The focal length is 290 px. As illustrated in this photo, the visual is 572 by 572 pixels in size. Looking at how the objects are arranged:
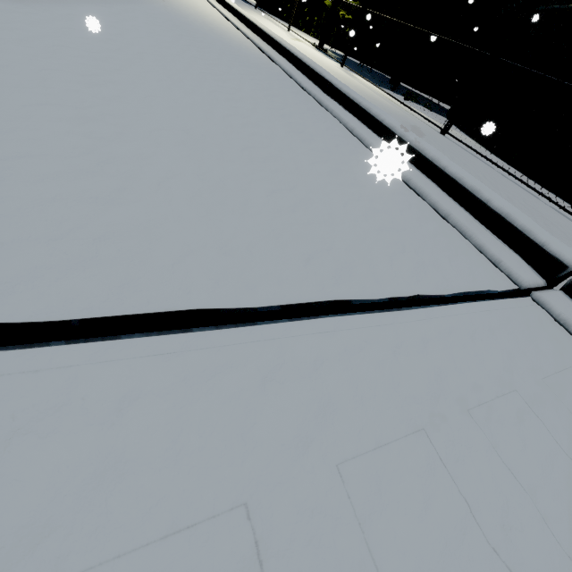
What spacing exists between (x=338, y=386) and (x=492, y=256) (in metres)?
2.17

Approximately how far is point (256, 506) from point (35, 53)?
10.7 feet

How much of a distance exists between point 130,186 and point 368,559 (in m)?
1.73

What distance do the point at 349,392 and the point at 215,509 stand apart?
566 millimetres

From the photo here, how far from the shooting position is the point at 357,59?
635 inches

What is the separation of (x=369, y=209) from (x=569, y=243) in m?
3.26

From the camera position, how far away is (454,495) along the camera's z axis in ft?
3.07

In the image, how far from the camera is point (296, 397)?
975 mm

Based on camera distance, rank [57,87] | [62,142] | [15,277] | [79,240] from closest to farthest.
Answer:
1. [15,277]
2. [79,240]
3. [62,142]
4. [57,87]

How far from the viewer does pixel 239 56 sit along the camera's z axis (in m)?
4.90

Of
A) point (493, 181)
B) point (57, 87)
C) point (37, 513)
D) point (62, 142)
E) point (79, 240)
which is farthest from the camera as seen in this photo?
point (493, 181)

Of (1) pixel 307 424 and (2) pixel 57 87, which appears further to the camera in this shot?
(2) pixel 57 87

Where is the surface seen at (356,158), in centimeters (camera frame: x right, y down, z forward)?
(78, -141, 317)

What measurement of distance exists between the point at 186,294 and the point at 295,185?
1372 mm

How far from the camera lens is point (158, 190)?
151 cm

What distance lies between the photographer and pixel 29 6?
2826 millimetres

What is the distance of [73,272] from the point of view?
3.28 ft

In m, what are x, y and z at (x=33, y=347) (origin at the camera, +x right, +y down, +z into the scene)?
(-0.86, 0.21, 0.98)

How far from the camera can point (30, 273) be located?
0.94 metres

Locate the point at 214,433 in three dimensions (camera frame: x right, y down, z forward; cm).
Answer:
(-20, 42, 81)

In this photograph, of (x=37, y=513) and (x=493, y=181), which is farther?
(x=493, y=181)

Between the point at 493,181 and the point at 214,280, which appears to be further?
the point at 493,181

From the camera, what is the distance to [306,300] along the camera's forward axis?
4.32 feet
